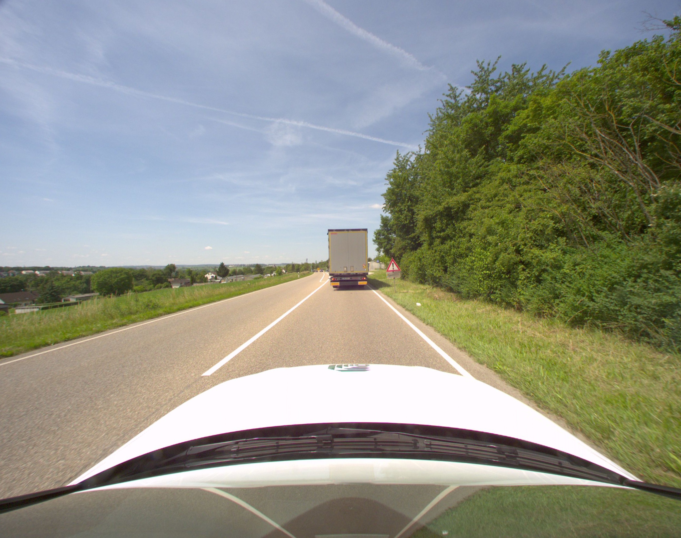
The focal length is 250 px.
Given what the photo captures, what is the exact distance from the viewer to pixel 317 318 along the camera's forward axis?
24.7 feet

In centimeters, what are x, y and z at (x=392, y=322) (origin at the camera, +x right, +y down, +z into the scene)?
(129, 146, 689)

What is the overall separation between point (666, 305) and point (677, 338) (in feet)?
1.70

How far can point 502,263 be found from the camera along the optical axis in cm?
751

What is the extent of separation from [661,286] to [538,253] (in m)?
2.51

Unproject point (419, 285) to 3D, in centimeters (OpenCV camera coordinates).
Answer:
(487, 114, 1672)

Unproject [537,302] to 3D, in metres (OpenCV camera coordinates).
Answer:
(4.90, 0.88, 6.49)

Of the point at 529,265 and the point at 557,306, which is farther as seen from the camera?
the point at 529,265

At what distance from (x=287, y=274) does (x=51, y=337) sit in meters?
44.5

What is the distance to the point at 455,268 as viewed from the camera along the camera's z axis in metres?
11.1

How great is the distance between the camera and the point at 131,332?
7.02 metres

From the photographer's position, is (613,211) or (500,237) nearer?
(613,211)

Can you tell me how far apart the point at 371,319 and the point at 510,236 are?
5.13m

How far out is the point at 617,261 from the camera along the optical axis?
4.99 m

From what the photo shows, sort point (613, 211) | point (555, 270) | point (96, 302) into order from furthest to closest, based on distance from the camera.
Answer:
1. point (96, 302)
2. point (555, 270)
3. point (613, 211)

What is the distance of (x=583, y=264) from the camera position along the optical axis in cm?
575

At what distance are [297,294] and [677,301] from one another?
536 inches

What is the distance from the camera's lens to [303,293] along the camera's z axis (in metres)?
15.3

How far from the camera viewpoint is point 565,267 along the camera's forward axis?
20.3 ft

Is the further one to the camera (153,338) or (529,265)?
(529,265)

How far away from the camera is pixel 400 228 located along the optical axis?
84.6 feet

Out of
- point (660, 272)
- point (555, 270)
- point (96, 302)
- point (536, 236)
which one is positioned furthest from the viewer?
point (96, 302)

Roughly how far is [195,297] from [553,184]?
58.4 ft
